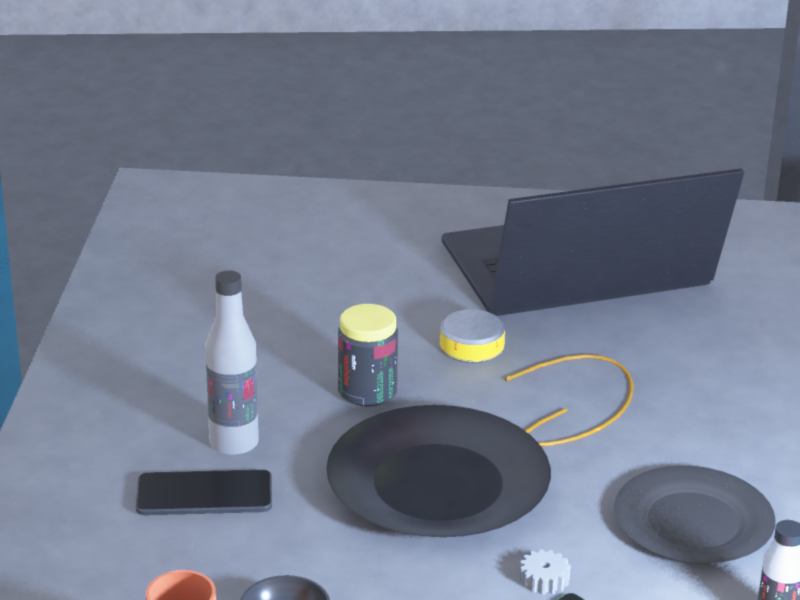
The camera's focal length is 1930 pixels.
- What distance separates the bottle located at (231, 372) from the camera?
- About 7.5 ft
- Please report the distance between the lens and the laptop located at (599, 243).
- About 8.4 ft
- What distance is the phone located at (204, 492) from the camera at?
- About 7.4 ft
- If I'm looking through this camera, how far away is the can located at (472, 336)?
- About 8.2 ft
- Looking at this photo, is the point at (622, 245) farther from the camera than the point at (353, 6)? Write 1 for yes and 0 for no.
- 0
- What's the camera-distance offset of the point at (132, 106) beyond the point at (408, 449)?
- About 9.5 ft
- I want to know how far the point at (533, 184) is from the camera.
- About 16.0 ft
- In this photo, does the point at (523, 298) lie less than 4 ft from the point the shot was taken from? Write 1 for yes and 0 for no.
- 0
